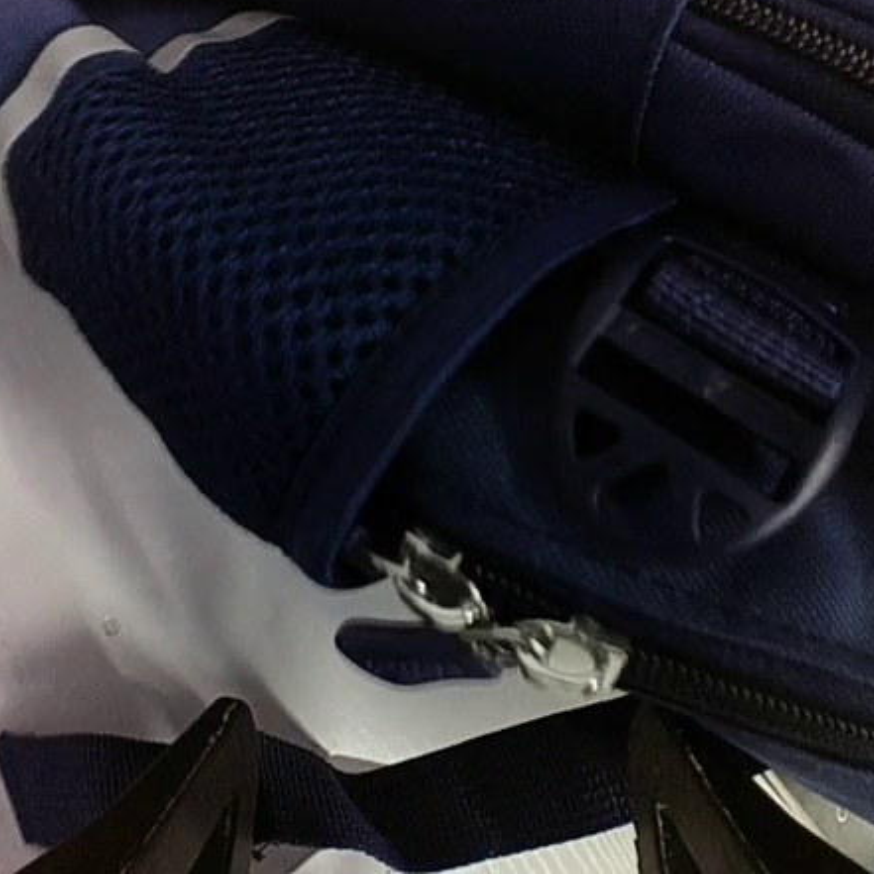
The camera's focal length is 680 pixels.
Query: which way should the round plastic buckle at (708, 419) move sideways to be horizontally centered in the image? one word please.
Result: Left.
Query: On the image's horizontal axis, does the metal zip pulls at (448, 601) fall left or right of the round plastic buckle at (708, 419)?
Result: Left.
Query: With respect to the image's vertical axis, is the metal zip pulls at (448, 601) displaced down or up from the round plastic buckle at (708, 419)?
Result: Down.
